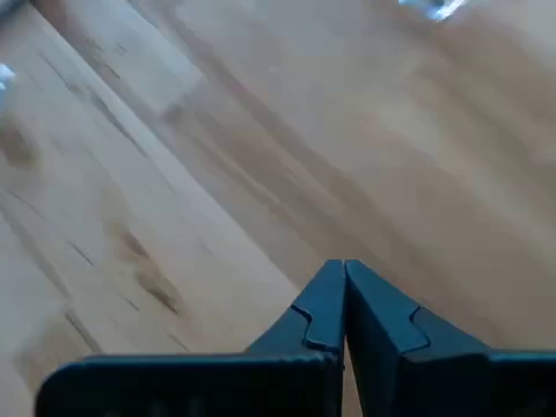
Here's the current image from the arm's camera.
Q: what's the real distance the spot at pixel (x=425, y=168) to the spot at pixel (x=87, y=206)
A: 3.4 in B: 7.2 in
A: B
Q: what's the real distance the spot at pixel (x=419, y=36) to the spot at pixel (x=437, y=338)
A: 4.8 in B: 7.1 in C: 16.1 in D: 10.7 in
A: B
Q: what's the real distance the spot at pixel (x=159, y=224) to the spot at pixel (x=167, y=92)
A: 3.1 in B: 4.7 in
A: A
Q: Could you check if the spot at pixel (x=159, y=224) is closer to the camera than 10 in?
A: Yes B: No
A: A
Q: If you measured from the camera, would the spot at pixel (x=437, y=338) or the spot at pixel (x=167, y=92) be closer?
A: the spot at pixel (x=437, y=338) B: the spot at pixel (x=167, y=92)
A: A
